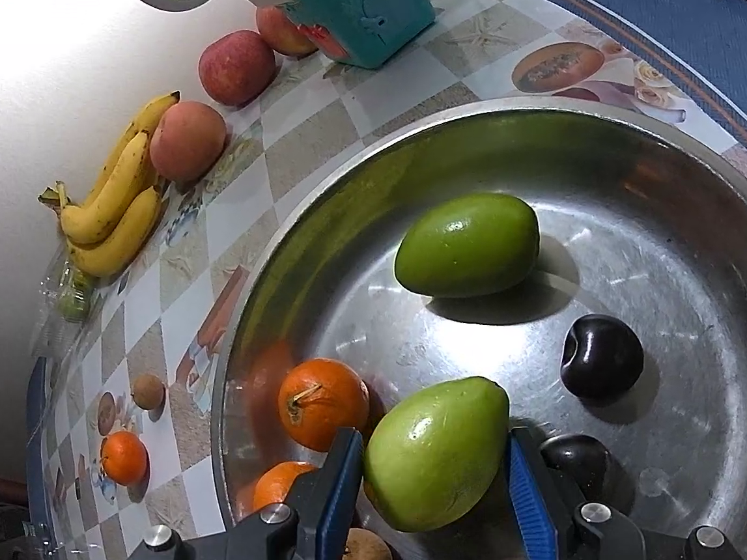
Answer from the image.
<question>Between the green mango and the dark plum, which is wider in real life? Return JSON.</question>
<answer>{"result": "green mango"}</answer>
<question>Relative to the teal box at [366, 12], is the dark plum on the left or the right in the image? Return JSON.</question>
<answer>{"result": "right"}</answer>
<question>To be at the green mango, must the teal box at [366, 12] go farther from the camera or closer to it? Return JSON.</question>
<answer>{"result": "closer"}</answer>
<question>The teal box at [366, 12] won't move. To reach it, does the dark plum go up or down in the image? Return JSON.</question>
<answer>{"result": "up"}</answer>
